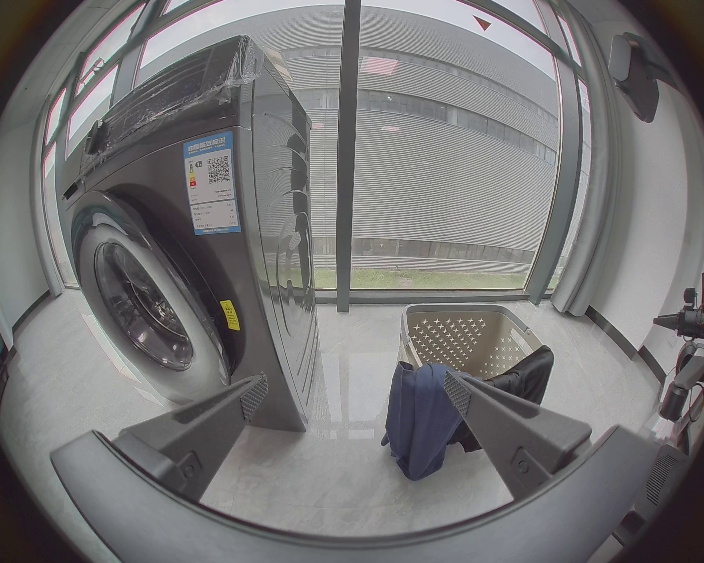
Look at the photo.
How far away does pixel (355,434) sit from the point where this was shot? In millimetres, please. 487 mm
how far away is pixel (293,257) from pixel (450,324)
In millimetres, please. 488 mm
which one closer to camera, pixel (381,176) or pixel (187,285)? pixel (187,285)
